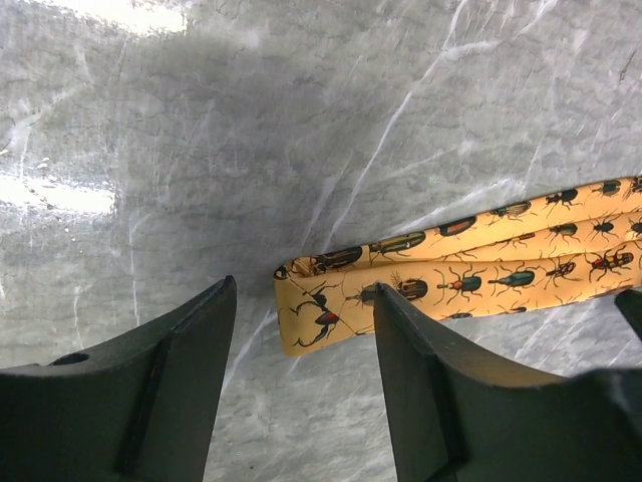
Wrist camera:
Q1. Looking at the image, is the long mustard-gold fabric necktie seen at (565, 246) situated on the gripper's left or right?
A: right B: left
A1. A

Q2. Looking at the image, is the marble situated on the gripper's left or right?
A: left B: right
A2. A

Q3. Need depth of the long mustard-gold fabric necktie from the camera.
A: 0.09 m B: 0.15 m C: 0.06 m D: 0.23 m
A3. D

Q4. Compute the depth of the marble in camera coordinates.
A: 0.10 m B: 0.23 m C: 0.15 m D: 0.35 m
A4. C

